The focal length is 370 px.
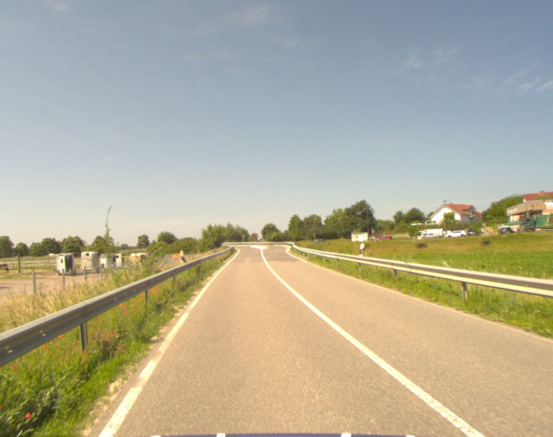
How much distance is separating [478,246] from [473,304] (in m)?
69.2

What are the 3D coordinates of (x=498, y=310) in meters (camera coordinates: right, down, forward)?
(4.57, 1.96, 8.48)

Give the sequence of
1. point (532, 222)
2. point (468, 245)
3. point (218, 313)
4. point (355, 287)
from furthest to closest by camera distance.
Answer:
point (532, 222)
point (468, 245)
point (355, 287)
point (218, 313)

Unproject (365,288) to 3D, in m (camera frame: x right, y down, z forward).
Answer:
(2.89, 2.40, 13.00)

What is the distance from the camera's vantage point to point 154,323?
678 centimetres

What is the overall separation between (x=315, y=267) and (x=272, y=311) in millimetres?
13628

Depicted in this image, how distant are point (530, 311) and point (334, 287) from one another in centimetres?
574

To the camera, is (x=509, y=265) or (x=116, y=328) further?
(x=509, y=265)

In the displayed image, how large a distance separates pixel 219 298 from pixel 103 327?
14.7 feet

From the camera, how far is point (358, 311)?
9050mm

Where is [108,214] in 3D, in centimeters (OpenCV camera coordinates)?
(-1142, -33, 2359)

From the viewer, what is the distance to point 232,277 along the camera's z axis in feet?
57.3

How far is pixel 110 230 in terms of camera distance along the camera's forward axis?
78.2 ft

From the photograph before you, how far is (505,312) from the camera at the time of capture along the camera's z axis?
8413 millimetres

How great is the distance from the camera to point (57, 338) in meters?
4.21

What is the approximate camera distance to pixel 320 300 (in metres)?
10.5

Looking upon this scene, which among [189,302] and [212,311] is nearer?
[212,311]

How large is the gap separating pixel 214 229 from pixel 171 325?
1927 inches

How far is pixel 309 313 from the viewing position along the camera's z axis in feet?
28.8

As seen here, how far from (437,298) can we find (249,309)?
16.0 feet

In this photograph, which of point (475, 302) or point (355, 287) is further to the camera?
point (355, 287)

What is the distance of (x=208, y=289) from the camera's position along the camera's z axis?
13268 millimetres

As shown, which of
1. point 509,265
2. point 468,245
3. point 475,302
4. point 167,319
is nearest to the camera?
point 167,319
